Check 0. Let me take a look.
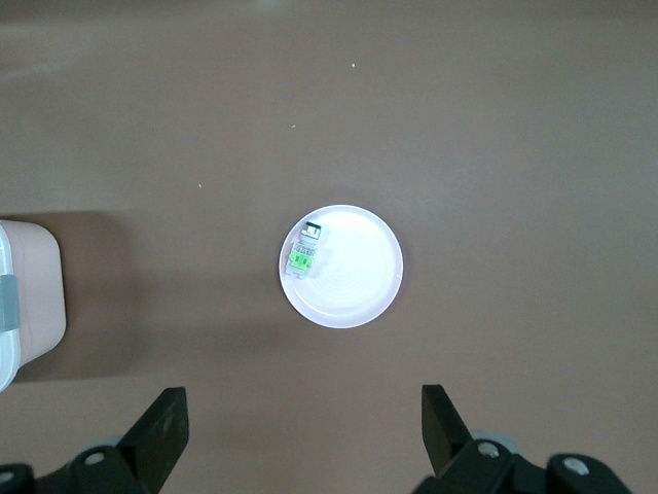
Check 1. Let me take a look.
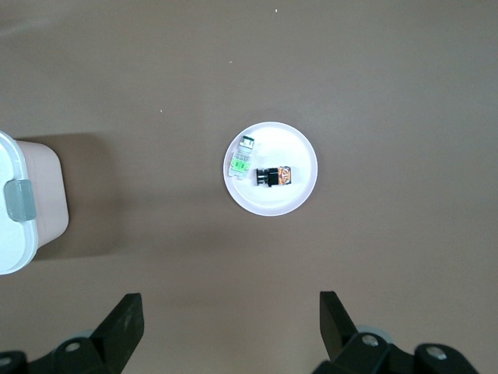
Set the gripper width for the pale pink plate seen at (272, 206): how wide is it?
The pale pink plate seen at (272, 206) is roughly 7.3 in across.

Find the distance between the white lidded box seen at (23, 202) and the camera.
The depth of the white lidded box seen at (23, 202) is 18.4 in.

